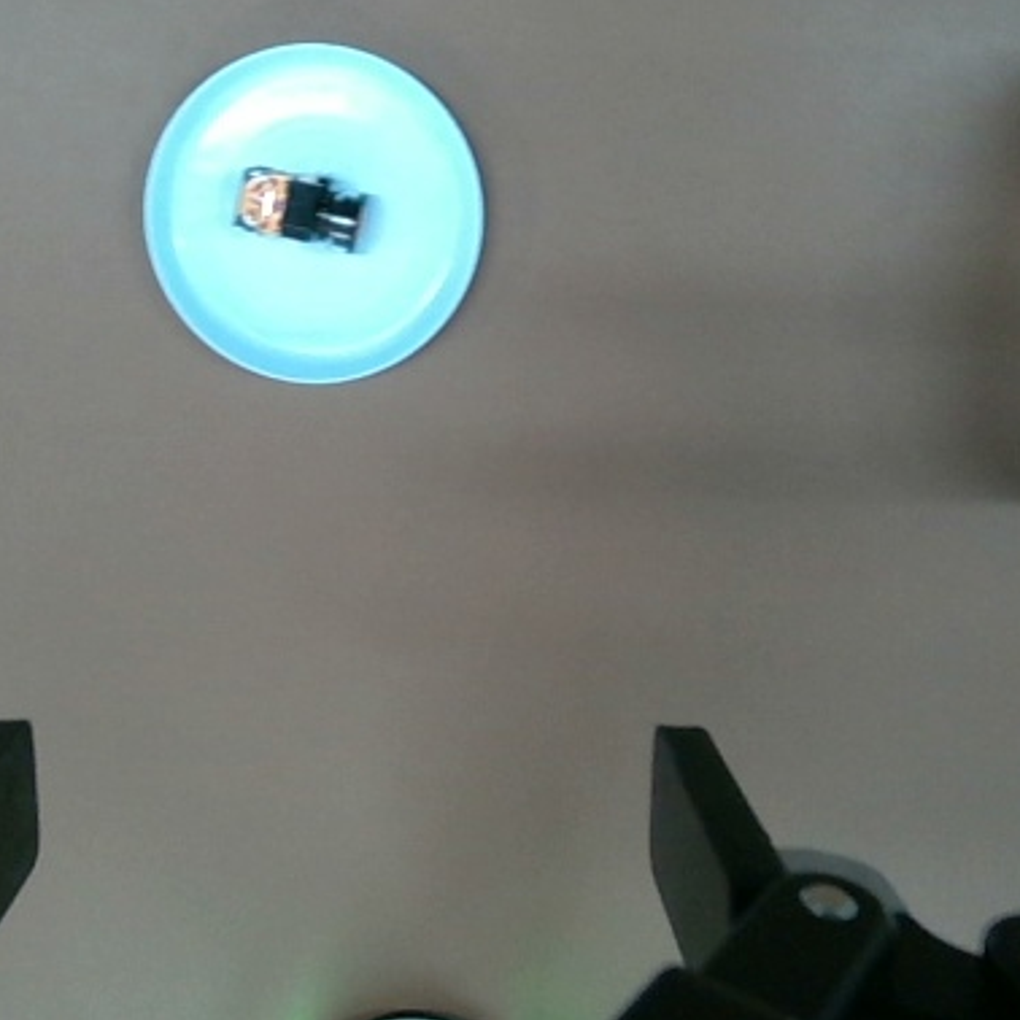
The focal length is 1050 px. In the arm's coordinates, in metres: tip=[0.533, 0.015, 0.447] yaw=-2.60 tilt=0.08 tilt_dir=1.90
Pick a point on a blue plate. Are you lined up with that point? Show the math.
Blue plate: pixel (303, 311)
Spot straight below the gripper: (407, 365)
Error right in the picture ≈ -0.058 m
Error up in the picture ≈ 0.033 m
Picture right, in the arm's axes = (cos(yaw), sin(yaw)) = (cos(-2.60), sin(-2.60)) = (-0.857, -0.516)
Picture up, in the arm's axes = (-sin(yaw), cos(yaw)) = (0.516, -0.857)
Move = error right × picture right + error up × picture up = -0.058 × (-0.857, -0.516) + 0.033 × (0.516, -0.857) = (0.067, 0.002) m
New position = tip + move = (0.533, 0.015) + (0.067, 0.002) = (0.600, 0.017) m
Length of the move = √(0.067² + 0.002²) = 0.067 m
Lined up (within 0.02 m)? 0.067 ≥ 0.02, so no
